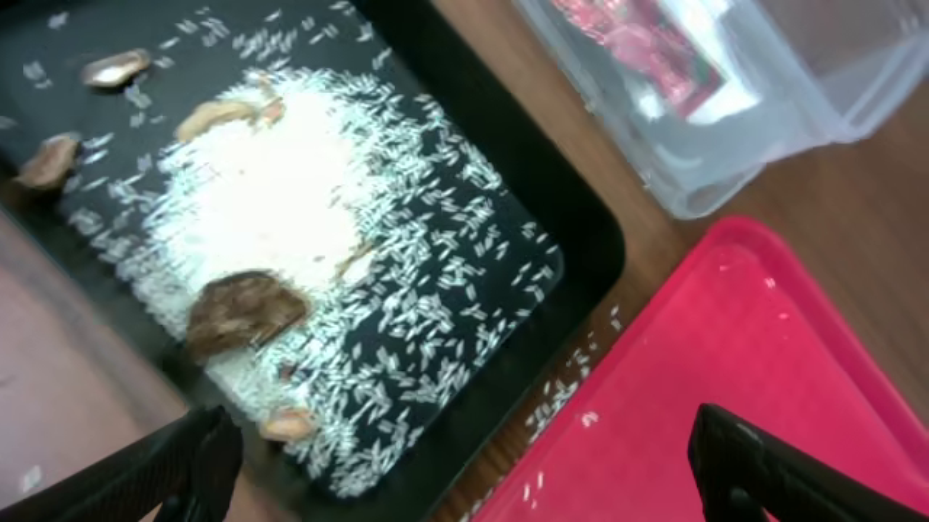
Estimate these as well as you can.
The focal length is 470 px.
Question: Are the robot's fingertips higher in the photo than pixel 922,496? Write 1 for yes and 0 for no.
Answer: 1.

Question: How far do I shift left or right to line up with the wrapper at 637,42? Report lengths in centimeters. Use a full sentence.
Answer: For the fingers to line up with the wrapper at 637,42, the hand should shift 10.8cm right.

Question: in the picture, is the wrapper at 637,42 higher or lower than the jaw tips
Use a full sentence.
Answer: In the picture, the wrapper at 637,42 appears higher than the jaw tips.

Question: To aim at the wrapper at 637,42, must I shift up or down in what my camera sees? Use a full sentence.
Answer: In my own camera frame, to point at the wrapper at 637,42 I have to go up.

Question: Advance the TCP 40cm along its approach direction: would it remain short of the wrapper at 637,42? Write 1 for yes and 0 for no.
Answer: 0

